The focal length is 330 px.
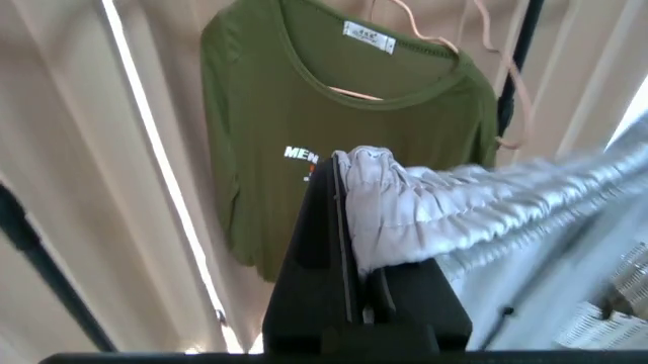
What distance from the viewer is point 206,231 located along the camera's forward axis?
2.298 feet

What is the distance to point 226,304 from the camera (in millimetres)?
861

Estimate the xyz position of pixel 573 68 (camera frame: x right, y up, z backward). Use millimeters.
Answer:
(668, 301, -870)

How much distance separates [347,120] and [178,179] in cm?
36.3

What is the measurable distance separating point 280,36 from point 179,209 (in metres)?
0.405

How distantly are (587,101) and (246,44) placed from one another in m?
1.013

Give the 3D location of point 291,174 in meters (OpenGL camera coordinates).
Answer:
(-0.049, 0.012, -0.542)

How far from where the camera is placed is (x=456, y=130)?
337mm

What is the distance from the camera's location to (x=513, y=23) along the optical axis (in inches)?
28.33

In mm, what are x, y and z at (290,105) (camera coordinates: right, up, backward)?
(-44, 108, -469)

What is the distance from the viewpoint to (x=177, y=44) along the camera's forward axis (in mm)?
505

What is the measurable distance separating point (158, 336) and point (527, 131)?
1.185m

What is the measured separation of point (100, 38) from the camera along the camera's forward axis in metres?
0.458

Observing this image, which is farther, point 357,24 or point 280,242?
point 280,242

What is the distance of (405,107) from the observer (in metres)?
0.356

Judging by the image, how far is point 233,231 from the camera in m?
0.753

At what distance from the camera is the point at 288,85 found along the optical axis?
1.481 ft

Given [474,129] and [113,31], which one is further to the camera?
[113,31]

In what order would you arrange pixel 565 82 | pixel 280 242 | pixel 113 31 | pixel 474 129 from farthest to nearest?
1. pixel 565 82
2. pixel 280 242
3. pixel 113 31
4. pixel 474 129

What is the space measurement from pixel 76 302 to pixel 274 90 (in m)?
0.433

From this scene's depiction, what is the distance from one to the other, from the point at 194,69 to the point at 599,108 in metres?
1.087

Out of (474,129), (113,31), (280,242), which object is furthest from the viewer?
(280,242)

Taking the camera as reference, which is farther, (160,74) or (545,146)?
(545,146)
